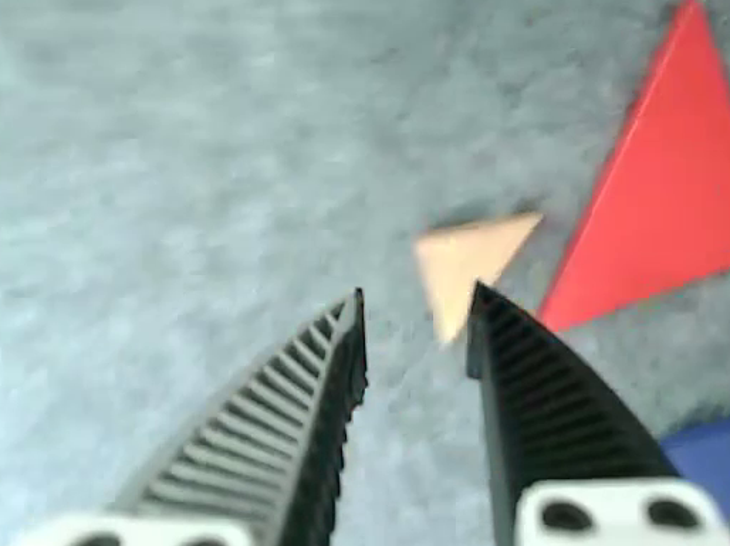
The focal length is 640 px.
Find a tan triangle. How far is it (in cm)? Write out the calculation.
Position in the image: (469, 261)
Edges: (427, 231), (496, 281)
Apparent span = sqrt((496 - 427)^2 + (281 - 231)^2) = 85 px
Actual span: about 2.3 cm
Depth = focal length * actual span / apparent span = 640 * 2.3 / 85 = 17.3 cm
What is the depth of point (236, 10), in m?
0.163
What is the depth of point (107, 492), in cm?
21.3
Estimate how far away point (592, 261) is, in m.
0.172
